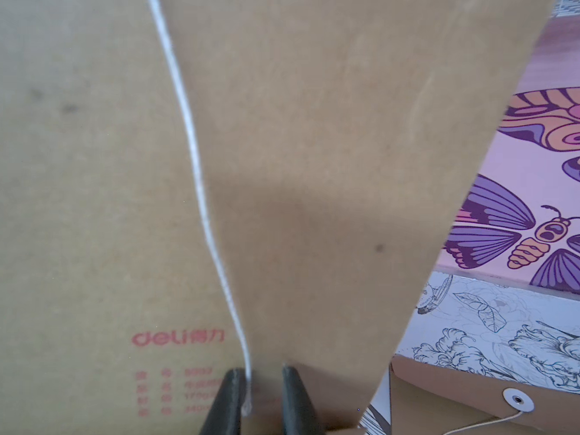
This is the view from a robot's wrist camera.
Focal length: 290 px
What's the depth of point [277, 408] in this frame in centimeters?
10.2 centimetres
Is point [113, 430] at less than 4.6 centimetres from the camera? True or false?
false
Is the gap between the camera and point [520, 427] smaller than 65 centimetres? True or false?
true
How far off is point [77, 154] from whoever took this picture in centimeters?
5.6 centimetres
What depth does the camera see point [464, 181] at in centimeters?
8.3 centimetres
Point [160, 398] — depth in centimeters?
8.9 centimetres
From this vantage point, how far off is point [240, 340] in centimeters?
8.6 centimetres
